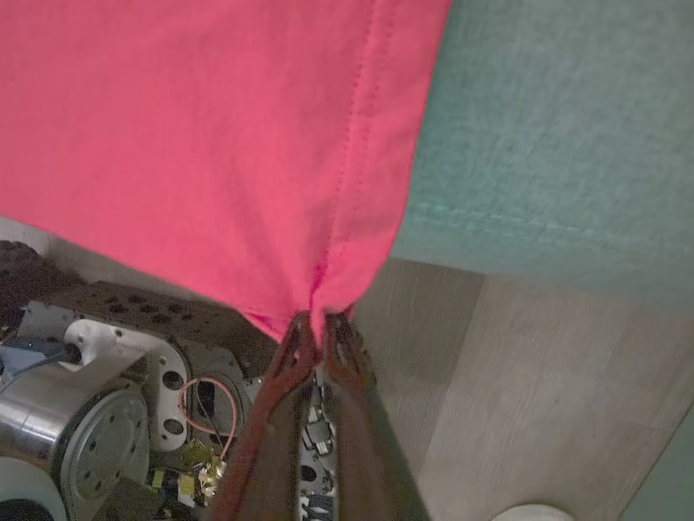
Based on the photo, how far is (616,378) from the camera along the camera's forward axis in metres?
0.452

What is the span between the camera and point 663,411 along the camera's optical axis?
451 millimetres

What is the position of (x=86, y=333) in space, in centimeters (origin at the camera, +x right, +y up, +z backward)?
(-32.4, -9.0, -40.6)

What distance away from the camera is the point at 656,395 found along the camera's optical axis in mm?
448

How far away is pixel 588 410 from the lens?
0.468 meters

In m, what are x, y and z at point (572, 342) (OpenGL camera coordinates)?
(0.275, -0.101, -0.454)

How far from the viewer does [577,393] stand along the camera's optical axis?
1.529 feet

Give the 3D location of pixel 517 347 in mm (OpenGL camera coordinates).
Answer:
(216, -111, -467)

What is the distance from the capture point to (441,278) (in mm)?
459

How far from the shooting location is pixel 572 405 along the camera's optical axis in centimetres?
47.1

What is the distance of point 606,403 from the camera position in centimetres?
46.2

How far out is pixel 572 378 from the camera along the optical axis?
18.22 inches
